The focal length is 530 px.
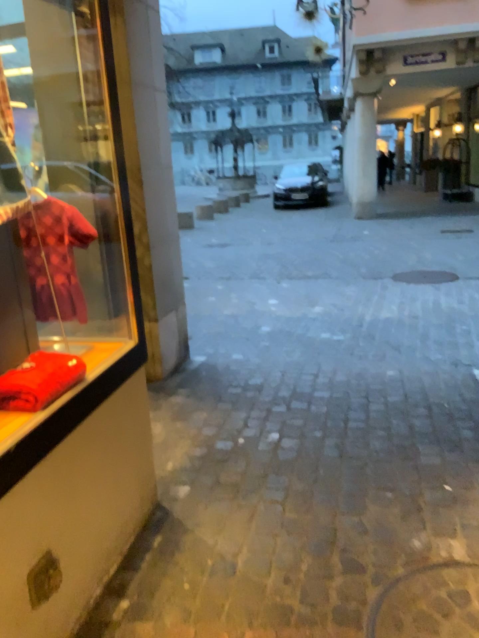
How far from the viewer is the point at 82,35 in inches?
115

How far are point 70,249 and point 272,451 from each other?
4.15 feet

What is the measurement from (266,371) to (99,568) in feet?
6.17

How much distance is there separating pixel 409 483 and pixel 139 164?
210 centimetres

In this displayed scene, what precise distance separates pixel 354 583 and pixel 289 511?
1.33 feet

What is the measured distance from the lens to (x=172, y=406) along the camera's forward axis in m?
3.00

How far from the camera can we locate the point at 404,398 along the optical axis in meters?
2.94

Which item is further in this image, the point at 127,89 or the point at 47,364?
the point at 127,89

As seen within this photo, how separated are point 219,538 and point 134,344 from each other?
2.50 ft

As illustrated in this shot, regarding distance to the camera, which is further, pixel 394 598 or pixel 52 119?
pixel 52 119

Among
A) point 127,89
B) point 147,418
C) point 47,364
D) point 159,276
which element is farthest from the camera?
point 159,276

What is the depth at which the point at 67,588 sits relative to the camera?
5.04 feet

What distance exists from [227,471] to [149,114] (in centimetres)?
199

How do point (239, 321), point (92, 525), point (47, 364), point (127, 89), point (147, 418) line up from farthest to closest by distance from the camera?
1. point (239, 321)
2. point (127, 89)
3. point (147, 418)
4. point (92, 525)
5. point (47, 364)

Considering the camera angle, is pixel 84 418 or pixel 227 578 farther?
pixel 227 578

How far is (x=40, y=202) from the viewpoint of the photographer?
173cm

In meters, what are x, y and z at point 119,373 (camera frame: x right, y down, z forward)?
(-0.41, 0.22, 1.87)

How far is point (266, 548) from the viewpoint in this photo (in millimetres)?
1843

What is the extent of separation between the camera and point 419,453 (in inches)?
93.2

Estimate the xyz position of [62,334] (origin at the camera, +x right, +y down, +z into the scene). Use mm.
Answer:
(-666, 83, 2021)

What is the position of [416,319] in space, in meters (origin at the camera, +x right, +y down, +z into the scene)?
(1.48, 0.06, 4.42)

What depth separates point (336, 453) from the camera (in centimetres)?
240

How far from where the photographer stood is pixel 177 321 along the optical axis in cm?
357
